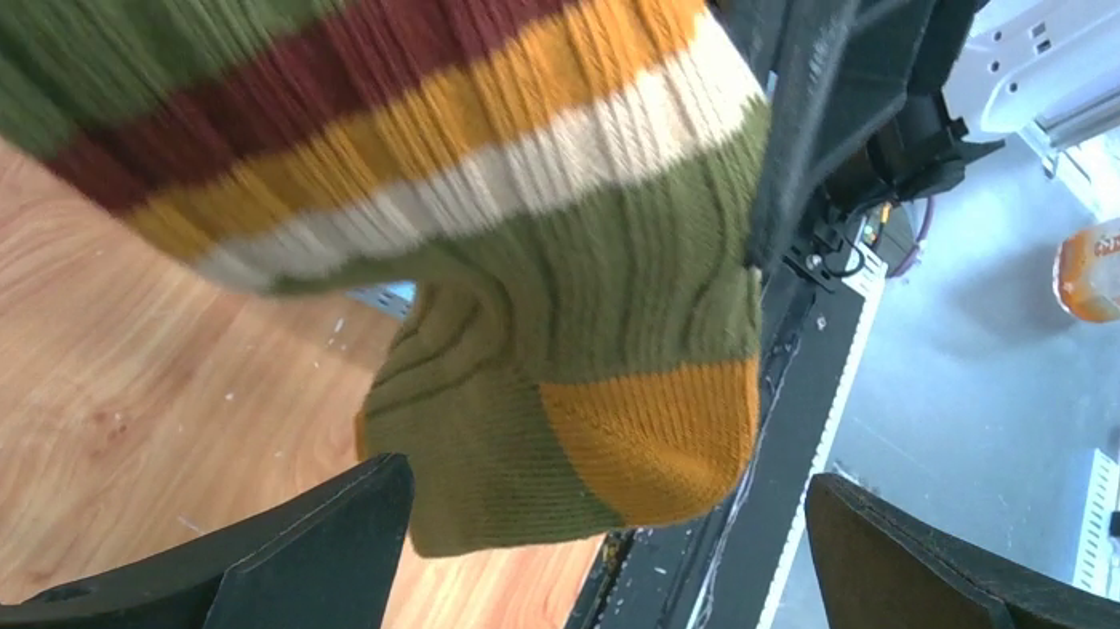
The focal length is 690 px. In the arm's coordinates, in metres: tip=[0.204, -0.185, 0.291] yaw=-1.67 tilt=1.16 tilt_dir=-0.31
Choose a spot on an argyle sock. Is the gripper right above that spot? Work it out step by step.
Argyle sock: at (498, 151)
Spot straight below the gripper: (604, 477)
Offset right in the picture: about -0.044 m
Offset up in the picture: about 0.029 m
Picture right, in the arm's axes = (cos(yaw), sin(yaw)) = (cos(-1.67), sin(-1.67)) = (-0.099, -0.995)
Picture up, in the arm's axes = (-sin(yaw), cos(yaw)) = (0.995, -0.099)
Move = offset right * picture right + offset up * picture up = -0.044 * (-0.099, -0.995) + 0.029 * (0.995, -0.099) = (0.033, 0.041) m
Target = tip + move = (0.204, -0.185) + (0.033, 0.041) = (0.237, -0.144) m
Distance to move = sqrt(0.033^2 + 0.041^2) = 0.053 m
Lined up (within 0.02 m)? 0.053 >= 0.02, so no
